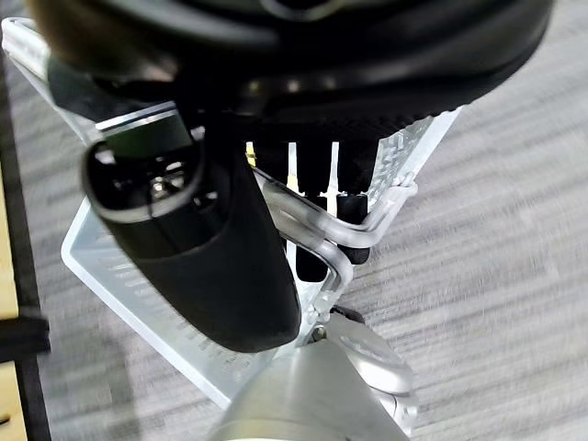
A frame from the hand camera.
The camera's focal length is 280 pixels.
Judging by depth only, is the spot at pixel x=134, y=15 nearer to the viewer than the spot at pixel x=247, y=341?
Yes.

Is the camera more than 0.33 m away from the spot at pixel x=16, y=134?
Yes.

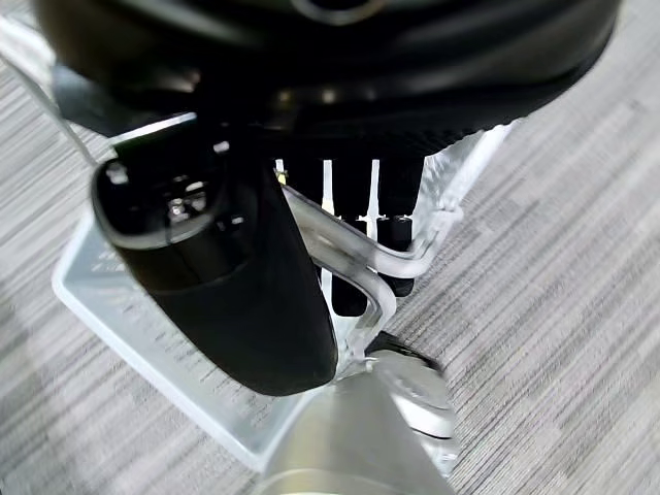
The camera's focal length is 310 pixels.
Judging by depth only, is the spot at pixel x=320, y=338 nearer to the viewer than the spot at pixel x=571, y=390?
Yes.

Is the camera more than 0.02 m away from the spot at pixel x=202, y=240?
Yes.

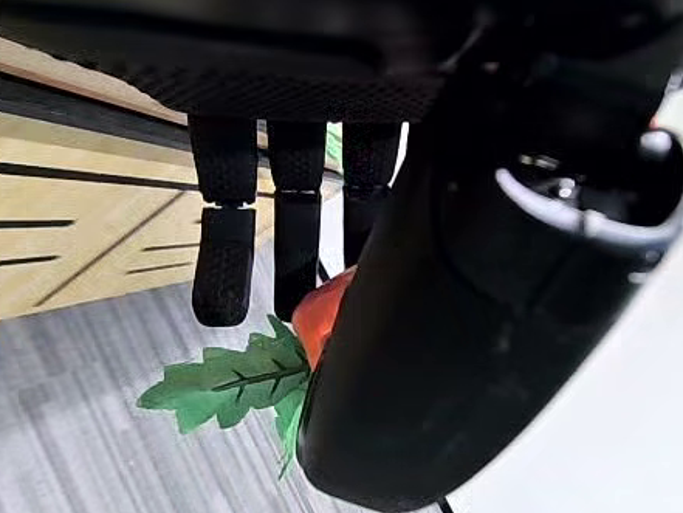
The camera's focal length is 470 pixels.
Judging by depth only, is the spot at pixel x=386, y=447 nearer to the viewer than the spot at pixel x=120, y=337?
Yes.

Is the camera more than 0.3 m away from the spot at pixel x=243, y=213?
No.

